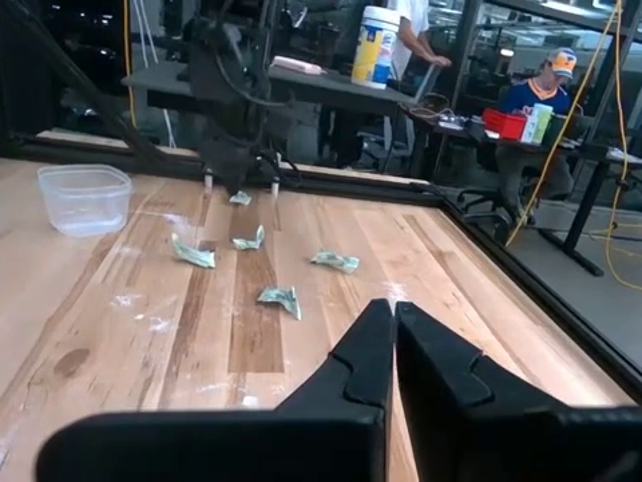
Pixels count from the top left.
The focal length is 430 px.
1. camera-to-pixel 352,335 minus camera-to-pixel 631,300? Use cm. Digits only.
-232.8
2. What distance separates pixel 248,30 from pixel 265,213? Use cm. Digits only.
24.7
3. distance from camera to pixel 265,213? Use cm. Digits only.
64.5
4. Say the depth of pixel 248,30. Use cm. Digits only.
49.6
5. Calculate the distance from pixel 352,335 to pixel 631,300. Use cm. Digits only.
298.5
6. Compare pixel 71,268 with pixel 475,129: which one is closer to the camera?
pixel 71,268
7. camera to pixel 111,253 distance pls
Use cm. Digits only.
47.4
